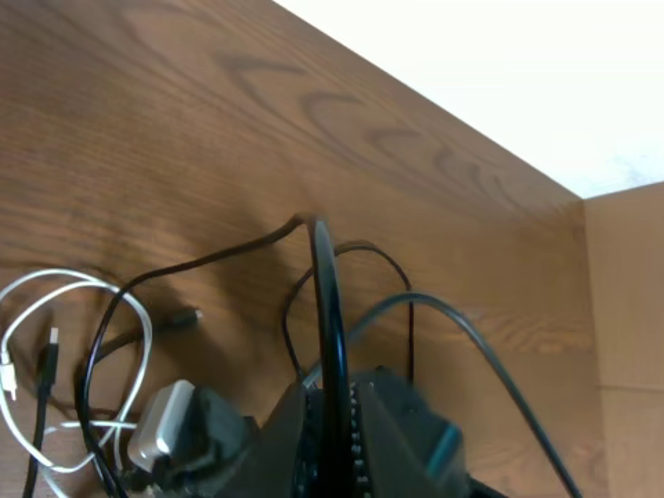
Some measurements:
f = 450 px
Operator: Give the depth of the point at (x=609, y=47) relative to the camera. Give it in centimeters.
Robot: 54.2 cm
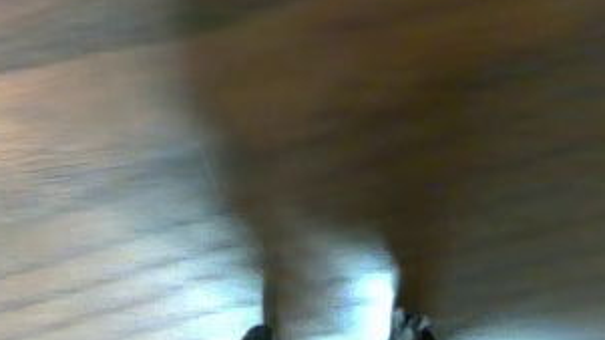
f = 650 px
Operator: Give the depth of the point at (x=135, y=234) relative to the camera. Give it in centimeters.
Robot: 9.7 cm
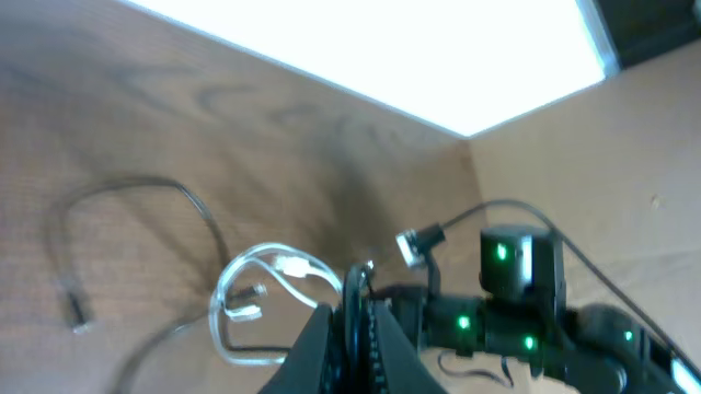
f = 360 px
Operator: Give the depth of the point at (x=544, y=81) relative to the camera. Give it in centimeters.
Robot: 78.7 cm
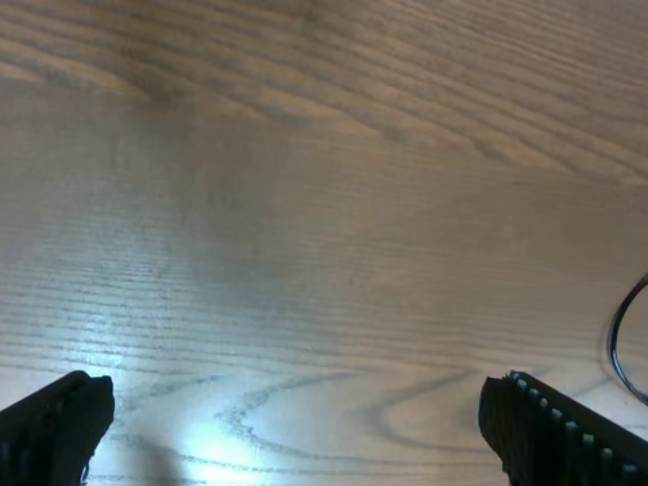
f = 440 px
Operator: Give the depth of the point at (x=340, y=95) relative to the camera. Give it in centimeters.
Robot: 30.7 cm
